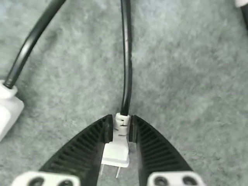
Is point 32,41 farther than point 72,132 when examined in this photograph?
No

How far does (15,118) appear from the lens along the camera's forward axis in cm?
12.8

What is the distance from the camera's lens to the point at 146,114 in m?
0.14

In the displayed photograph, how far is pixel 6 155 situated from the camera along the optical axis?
138mm

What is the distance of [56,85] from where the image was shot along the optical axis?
5.06 inches

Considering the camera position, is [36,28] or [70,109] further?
[70,109]

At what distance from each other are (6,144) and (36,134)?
0.079ft

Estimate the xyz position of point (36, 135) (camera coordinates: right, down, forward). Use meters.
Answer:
(-0.066, 0.035, 0.137)

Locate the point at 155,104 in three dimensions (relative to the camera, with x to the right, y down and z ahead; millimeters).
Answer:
(27, 10, 138)

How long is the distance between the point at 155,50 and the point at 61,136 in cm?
9.8

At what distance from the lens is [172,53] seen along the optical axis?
12.8 cm

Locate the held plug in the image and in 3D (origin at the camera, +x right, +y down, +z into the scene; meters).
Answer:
[116, 149], at (-0.004, 0.043, 0.130)

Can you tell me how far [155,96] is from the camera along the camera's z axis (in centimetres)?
13.7

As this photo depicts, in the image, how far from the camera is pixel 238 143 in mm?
153

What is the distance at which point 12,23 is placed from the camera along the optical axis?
0.12 m

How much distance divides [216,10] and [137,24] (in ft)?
0.18

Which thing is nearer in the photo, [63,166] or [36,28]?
[63,166]

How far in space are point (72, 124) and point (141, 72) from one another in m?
0.07
